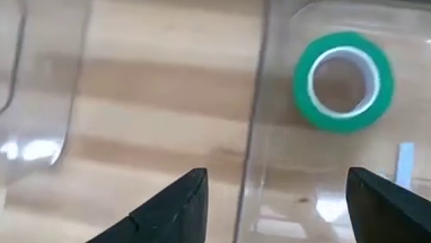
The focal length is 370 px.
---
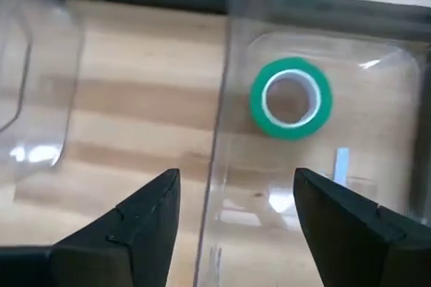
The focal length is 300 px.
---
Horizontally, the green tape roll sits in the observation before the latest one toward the right.
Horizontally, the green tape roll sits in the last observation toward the right.
